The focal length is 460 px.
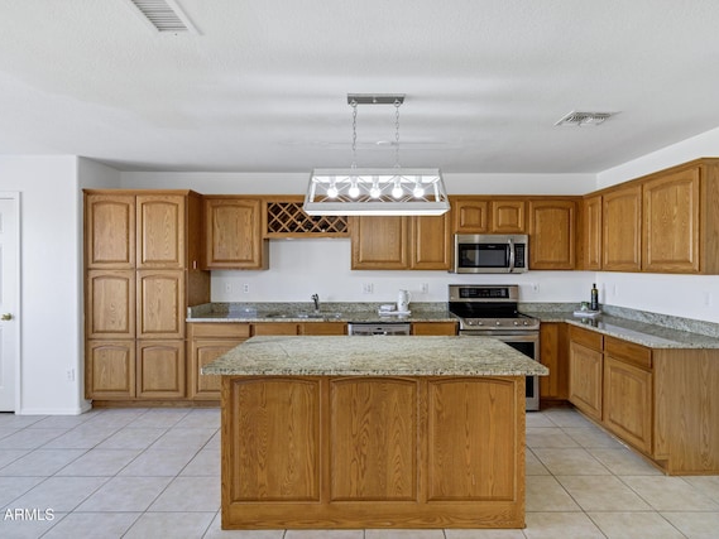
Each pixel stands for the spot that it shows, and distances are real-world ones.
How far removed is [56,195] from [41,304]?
42.0 inches

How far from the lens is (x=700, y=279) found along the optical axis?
351 cm

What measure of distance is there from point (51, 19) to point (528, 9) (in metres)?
1.99

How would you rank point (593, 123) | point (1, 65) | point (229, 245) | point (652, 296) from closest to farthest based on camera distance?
point (1, 65) < point (593, 123) < point (652, 296) < point (229, 245)

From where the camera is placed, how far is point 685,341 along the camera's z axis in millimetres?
3179

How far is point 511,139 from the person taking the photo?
3752 mm

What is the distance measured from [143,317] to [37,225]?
132cm

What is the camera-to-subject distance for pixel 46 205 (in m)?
4.51

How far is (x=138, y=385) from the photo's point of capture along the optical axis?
461 cm

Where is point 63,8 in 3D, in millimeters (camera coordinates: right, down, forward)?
(-1196, -1059, 1900)

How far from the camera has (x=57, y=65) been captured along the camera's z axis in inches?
95.9

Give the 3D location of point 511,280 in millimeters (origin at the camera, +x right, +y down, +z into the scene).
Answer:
(1729, 130, 5230)

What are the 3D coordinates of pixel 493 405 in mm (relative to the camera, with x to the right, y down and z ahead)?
(733, 746, 2512)

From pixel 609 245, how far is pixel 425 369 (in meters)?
2.84

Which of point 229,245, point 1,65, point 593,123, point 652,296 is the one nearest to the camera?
point 1,65

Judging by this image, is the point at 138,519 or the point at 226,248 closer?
the point at 138,519

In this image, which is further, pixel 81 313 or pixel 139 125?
pixel 81 313

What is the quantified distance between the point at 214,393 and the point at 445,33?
389 cm

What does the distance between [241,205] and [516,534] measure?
3866 millimetres

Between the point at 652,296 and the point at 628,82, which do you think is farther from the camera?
the point at 652,296

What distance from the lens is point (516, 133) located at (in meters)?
3.57

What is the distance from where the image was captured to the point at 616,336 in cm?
360

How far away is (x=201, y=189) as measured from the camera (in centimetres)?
523
